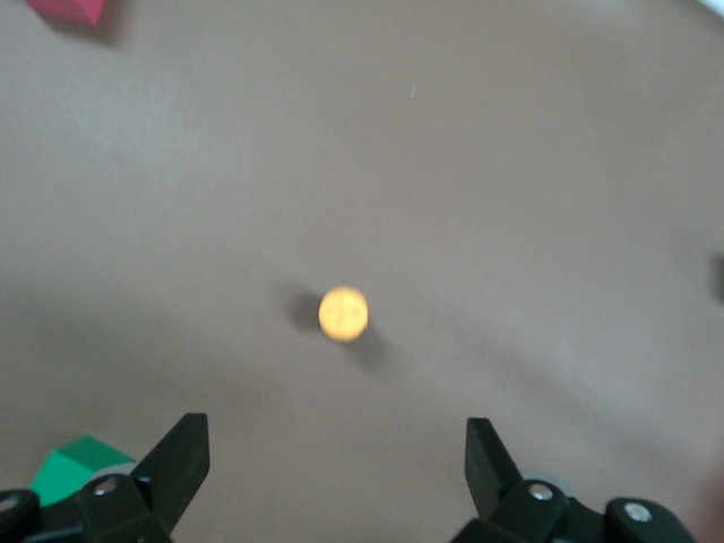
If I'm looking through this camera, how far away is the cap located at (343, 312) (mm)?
343
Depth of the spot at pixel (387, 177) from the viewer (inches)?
17.3
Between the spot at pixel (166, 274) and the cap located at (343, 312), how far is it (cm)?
18.1
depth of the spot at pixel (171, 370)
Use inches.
15.6
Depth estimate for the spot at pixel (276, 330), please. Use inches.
16.2
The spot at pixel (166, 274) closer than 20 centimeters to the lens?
no
